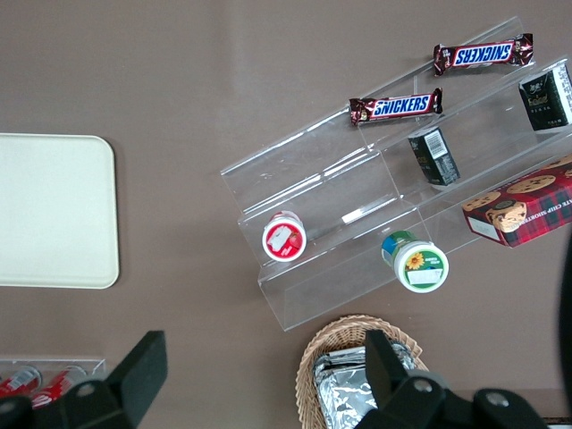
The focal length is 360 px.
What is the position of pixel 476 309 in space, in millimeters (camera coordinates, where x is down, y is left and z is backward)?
(167, -315, -607)

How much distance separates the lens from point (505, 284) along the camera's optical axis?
597 mm

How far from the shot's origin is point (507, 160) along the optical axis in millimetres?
545

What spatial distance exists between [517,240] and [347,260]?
27.1cm

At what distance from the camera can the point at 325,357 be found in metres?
0.575

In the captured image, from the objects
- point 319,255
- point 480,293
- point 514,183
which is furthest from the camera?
point 480,293

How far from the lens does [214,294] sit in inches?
24.05

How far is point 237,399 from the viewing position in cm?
64.2

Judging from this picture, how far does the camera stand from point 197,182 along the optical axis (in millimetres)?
577

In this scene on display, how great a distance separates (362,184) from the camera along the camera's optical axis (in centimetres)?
57.1

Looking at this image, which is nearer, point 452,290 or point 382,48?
point 382,48

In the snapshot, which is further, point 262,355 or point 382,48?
point 262,355

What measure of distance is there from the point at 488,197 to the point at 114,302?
60.0 centimetres

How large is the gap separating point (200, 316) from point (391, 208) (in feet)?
1.222

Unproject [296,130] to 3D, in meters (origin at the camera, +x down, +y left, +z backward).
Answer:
(-0.127, -0.008, -0.558)

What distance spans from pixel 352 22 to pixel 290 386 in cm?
61.2

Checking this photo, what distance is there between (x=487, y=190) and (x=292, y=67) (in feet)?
1.169

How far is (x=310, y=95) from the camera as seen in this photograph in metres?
0.551

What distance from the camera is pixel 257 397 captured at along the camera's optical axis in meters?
0.640

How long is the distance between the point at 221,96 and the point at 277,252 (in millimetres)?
284

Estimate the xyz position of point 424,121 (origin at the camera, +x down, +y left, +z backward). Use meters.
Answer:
(-0.138, -0.204, -0.544)

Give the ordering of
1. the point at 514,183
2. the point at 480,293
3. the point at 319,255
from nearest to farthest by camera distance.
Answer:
the point at 514,183 → the point at 319,255 → the point at 480,293

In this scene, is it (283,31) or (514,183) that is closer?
(514,183)
